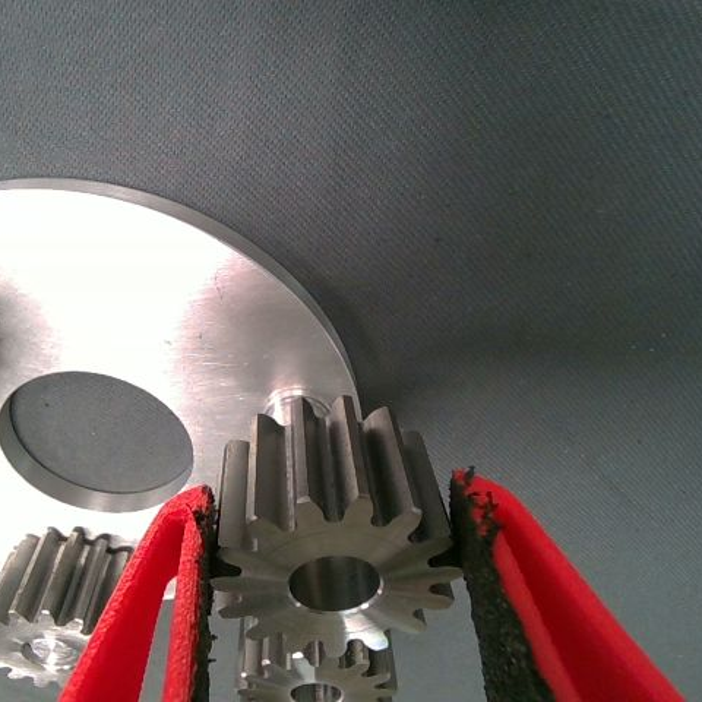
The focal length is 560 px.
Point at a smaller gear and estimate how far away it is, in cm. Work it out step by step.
Pixel: (277, 673)
Endpoints: (242, 660), (394, 665)
Size in the image = √((394 - 242)² + (665 - 660)²) = 152 px
Physical size ≈ 4.5 cm
Depth = focal length · physical size / size in the image = 560 · 4.5 / 152 = 16.6 cm
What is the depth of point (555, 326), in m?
0.131
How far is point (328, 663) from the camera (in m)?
0.151
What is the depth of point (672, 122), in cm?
10.6
